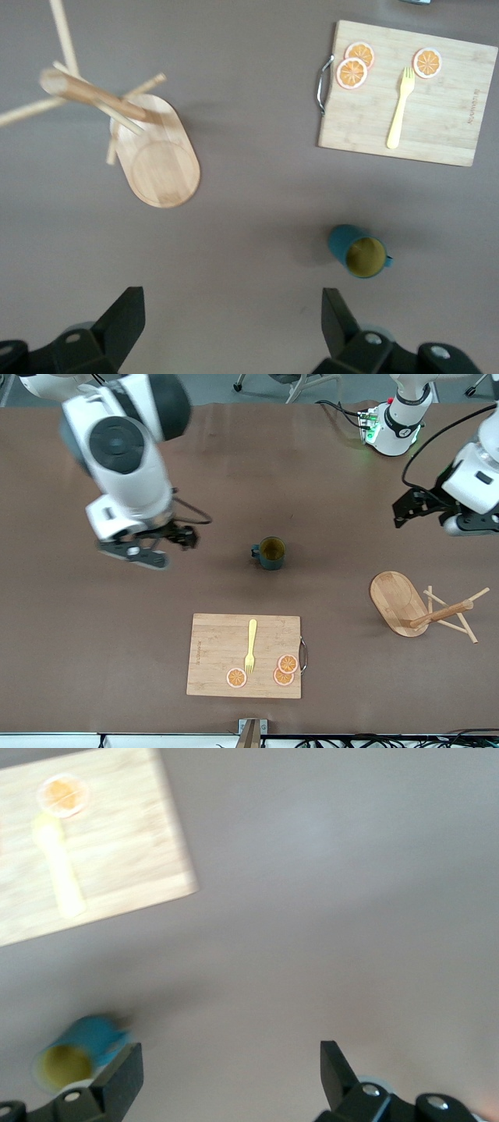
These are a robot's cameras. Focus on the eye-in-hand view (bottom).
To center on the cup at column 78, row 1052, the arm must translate left.
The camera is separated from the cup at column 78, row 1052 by 411 mm.
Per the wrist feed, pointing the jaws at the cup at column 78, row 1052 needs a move down.
